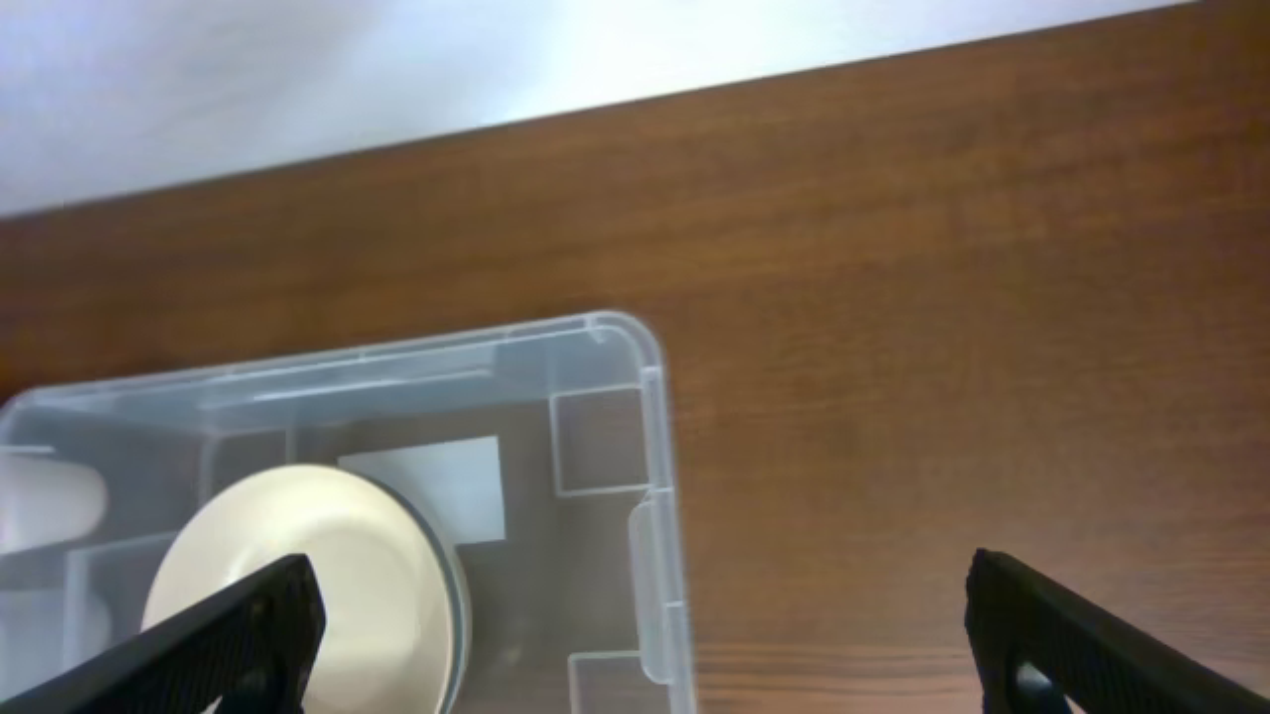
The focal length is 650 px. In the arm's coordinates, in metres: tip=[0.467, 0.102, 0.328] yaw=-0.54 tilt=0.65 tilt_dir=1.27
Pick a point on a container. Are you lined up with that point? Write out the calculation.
Container: at (536, 389)
Going straight down, the gripper lands at: (720, 510)
Gap right in the picture ≈ -0.120 m
Gap up in the picture ≈ 0.078 m
Picture right, in the arm's axes = (cos(yaw), sin(yaw)) = (cos(-0.54), sin(-0.54)) = (0.858, -0.514)
Picture up, in the arm's axes = (-sin(yaw), cos(yaw)) = (0.514, 0.858)
Move = gap right × picture right + gap up × picture up = -0.120 × (0.858, -0.514) + 0.078 × (0.514, 0.858) = (-0.063, 0.129) m
Target = tip + move = (0.467, 0.102) + (-0.063, 0.129) = (0.404, 0.231) m
Distance to move = √((-0.063)² + 0.129²) = 0.144 m
Lined up (within 0.02 m)? 0.144 ≥ 0.02, so no
